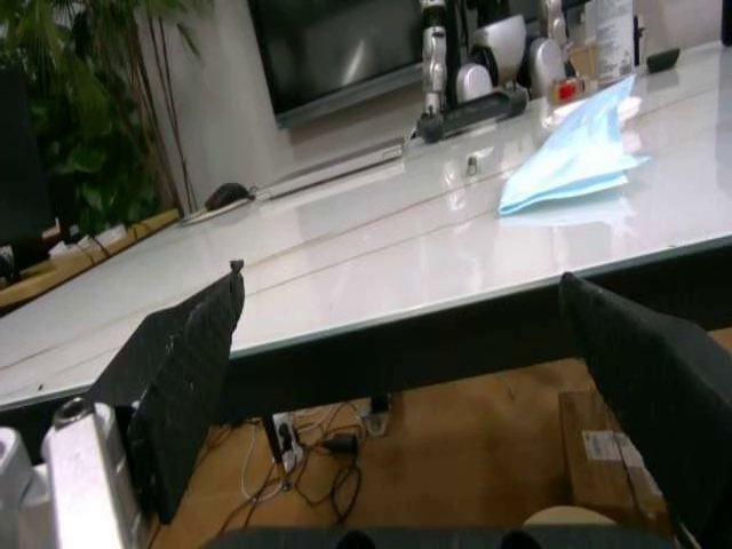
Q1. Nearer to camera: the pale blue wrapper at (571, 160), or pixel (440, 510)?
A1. The pale blue wrapper at (571, 160) is the nearer one.

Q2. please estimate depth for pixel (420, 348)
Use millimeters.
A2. Maybe 208 mm.

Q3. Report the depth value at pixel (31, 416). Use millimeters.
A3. About 258 mm.

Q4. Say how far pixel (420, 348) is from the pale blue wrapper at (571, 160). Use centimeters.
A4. It comes to 16.6 cm.

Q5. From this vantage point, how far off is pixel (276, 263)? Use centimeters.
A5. I'd say 35.1 cm.

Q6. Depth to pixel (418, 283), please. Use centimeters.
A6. The camera is 22.6 cm from pixel (418, 283).

